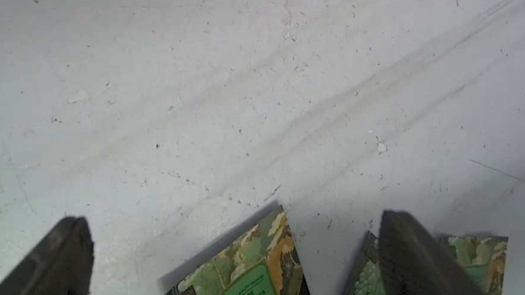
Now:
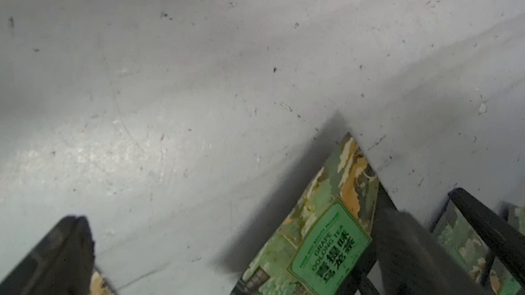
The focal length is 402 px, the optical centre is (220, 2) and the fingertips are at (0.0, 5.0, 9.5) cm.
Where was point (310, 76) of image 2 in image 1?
[192, 146]
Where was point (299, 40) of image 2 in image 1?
[176, 119]
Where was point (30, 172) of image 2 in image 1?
out of view
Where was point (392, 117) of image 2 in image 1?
[283, 169]
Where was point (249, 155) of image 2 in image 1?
[145, 219]
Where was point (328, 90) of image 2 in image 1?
[212, 155]
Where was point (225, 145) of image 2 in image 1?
[123, 213]
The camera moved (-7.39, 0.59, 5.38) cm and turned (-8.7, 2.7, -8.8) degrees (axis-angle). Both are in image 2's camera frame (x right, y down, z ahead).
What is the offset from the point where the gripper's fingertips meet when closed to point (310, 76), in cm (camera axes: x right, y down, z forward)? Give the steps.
Match in image 1: (192, 146)
Lens distortion: small
Without the rotation = (192, 146) rotated by (8.7, -2.7, 8.8) degrees = (158, 74)
Parallax in x = 158 - 310 = -152 px
Pixels from centre = 158 - 220 = -62 px
Depth = (focal length · move right - pixels from centre · move ahead) / parallax = (402 · (-7.39) - (-62) · 5.38) / (-152) = (-2970.78 - (-333.56)) / (-152) = -2637.22 / (-152) = 17.4 cm
Right of the camera ≈ 3.9 cm
Down from the camera ≈ 3.0 cm
Offset = (right, down, depth) - fingertips = (3.9, 3.0, 17.4) - (0.0, 5.0, 9.5) = (3.9, -2.0, 7.9) cm
Is that point where the fingertips would close? no
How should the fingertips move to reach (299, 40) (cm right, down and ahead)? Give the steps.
Match in image 1: (176, 119)
Lens distortion: small
Without the rotation = (176, 119) rotated by (8.7, -2.7, 8.8) degrees = (146, 47)
Parallax in x = 146 - 299 = -153 px
Pixels from centre = 146 - 220 = -74 px
Depth = (focal length · move right - pixels from centre · move ahead) / parallax = (402 · (-7.39) - (-74) · 5.38) / (-153) = (-2970.78 - (-398.12)) / (-153) = -2572.66 / (-153) = 16.8 cm
Right of the camera = (x - centre x) · depth / focal length = (299 - 220) · 16.8 / 402 = 3.3 cm
Down from the camera = (y - centre y) · depth / focal length = (40 - 2) · 16.8 / 402 = 1.6 cm
Offset = (right, down, depth) - fingertips = (3.3, 1.6, 16.8) - (0.0, 5.0, 9.5) = (3.3, -3.4, 7.3) cm
Is that point where the fingertips would close? no
